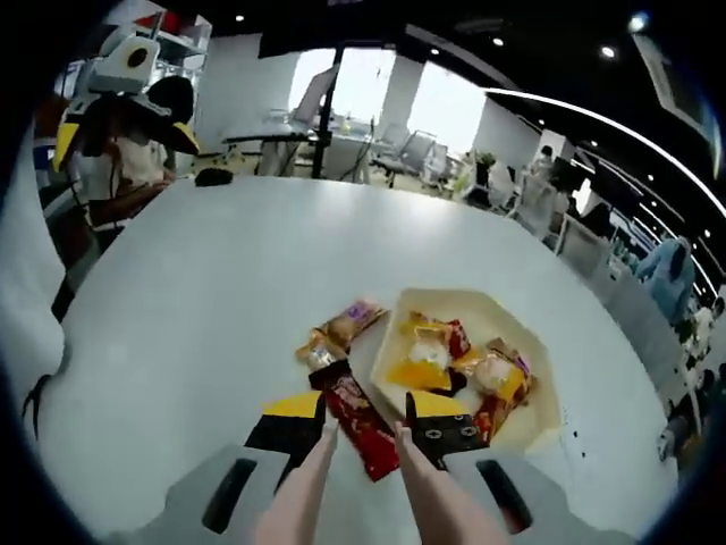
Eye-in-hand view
- the cream container seen at (x=516, y=329) depth estimate: 24.4 centimetres
- more distant: the purple-orange packet seen at (x=340, y=329) or the surface at (x=444, y=189): the surface at (x=444, y=189)
- the surface at (x=190, y=245) minus the surface at (x=509, y=449) depth: 12.1 centimetres
- deeper object, the red packet seen at (x=361, y=426) vs the surface at (x=419, y=120): the surface at (x=419, y=120)
- the surface at (x=163, y=303)/the surface at (x=362, y=462) farther from lens: the surface at (x=163, y=303)
- depth to the surface at (x=263, y=296): 23.1 centimetres
- 3D distance between the surface at (x=419, y=120) and the cream container seen at (x=516, y=329): 510.6 centimetres
